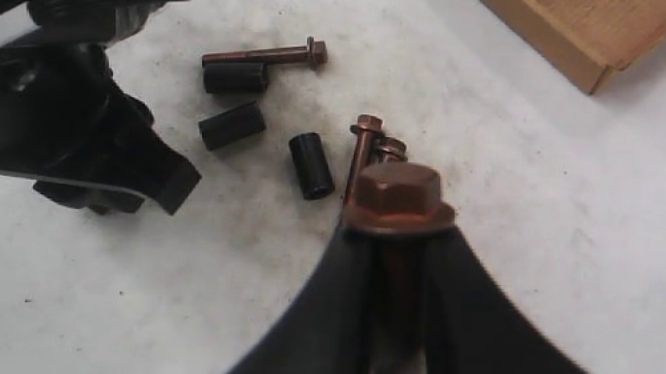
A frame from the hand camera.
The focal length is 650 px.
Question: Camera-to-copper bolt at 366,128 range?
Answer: 36.3 cm

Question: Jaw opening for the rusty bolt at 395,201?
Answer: 1.6 cm

